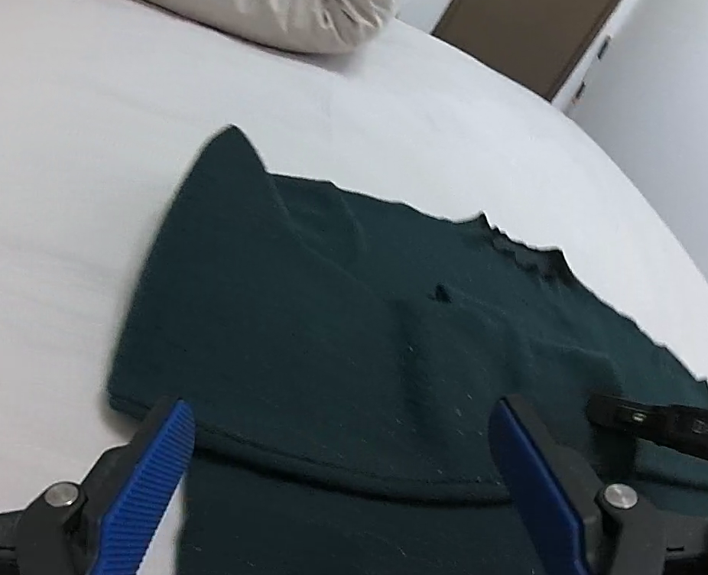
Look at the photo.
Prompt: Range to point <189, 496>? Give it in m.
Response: 0.146

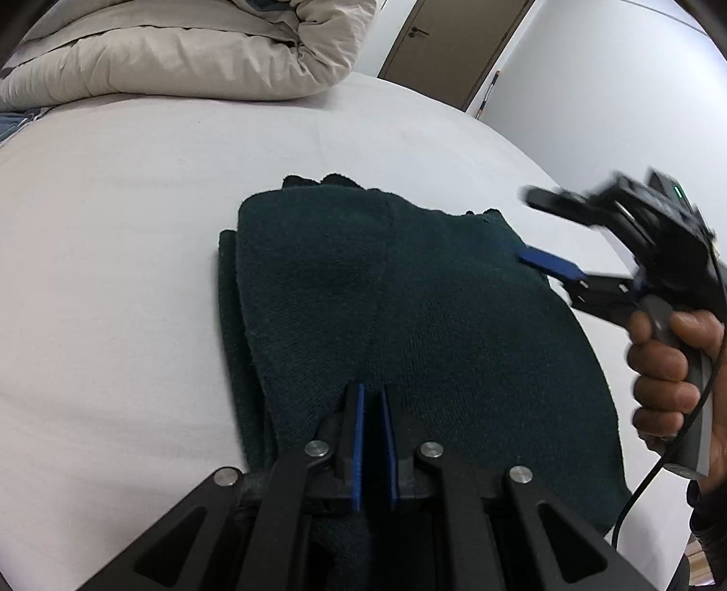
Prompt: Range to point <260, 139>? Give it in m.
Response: 0.260

